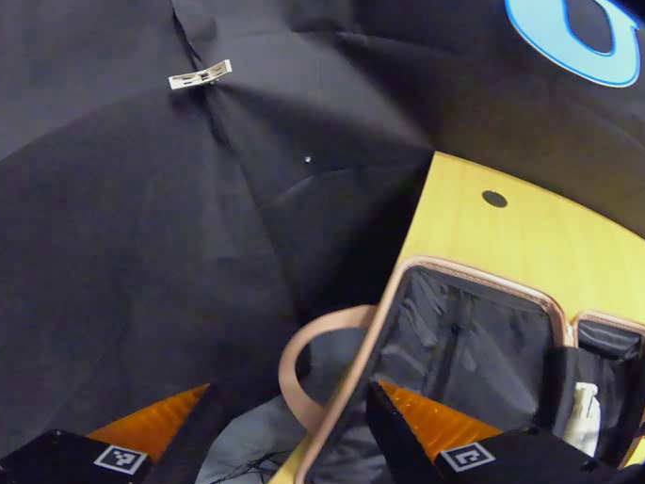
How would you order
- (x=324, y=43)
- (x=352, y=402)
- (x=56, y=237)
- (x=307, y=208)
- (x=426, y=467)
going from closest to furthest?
1. (x=426, y=467)
2. (x=352, y=402)
3. (x=56, y=237)
4. (x=324, y=43)
5. (x=307, y=208)

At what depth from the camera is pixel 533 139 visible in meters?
0.444

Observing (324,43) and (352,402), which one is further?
(324,43)

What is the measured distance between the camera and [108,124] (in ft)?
0.911

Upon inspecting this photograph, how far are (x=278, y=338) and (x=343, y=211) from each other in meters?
0.398

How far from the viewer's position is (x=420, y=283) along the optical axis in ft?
1.068

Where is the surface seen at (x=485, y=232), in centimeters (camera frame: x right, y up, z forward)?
(27.8, 2.2, 46.7)

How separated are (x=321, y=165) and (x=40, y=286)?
1.881 feet

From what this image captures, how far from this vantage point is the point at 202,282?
0.502 metres

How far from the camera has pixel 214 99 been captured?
394 millimetres

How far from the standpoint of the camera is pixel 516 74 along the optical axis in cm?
34.9

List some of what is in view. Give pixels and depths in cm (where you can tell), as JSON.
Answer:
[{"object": "suitcase", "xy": [387, 329], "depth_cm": 27.7}, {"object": "pump bottle", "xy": [581, 417]}]

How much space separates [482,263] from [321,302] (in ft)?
1.834

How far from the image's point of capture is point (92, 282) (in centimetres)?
33.8

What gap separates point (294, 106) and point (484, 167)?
0.442 metres

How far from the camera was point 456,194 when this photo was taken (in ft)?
1.779

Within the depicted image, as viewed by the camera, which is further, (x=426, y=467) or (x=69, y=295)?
(x=69, y=295)

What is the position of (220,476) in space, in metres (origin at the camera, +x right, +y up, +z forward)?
(-0.328, -0.915, 0.695)
